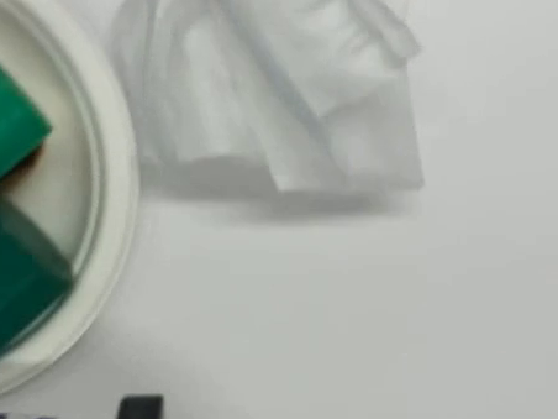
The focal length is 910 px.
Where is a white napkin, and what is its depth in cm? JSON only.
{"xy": [264, 43], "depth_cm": 28.7}
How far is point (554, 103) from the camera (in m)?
0.301
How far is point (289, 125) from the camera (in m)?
0.294
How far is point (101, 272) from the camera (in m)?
0.283
